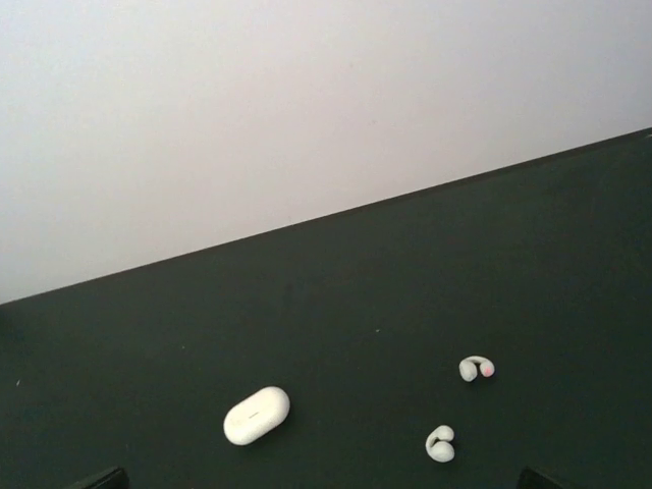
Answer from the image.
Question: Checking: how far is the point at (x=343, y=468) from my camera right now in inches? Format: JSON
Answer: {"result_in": 14.5}

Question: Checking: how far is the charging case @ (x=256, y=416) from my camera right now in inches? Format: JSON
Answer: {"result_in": 16.1}

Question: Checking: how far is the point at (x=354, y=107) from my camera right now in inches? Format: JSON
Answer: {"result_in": 22.4}

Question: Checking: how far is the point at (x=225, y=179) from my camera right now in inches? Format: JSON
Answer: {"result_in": 25.2}

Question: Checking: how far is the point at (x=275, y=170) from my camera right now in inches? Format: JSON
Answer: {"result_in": 24.8}

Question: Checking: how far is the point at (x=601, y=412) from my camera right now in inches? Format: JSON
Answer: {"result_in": 13.4}

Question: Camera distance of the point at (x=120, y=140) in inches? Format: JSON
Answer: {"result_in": 23.5}

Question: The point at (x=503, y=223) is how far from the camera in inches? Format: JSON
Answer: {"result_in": 20.6}

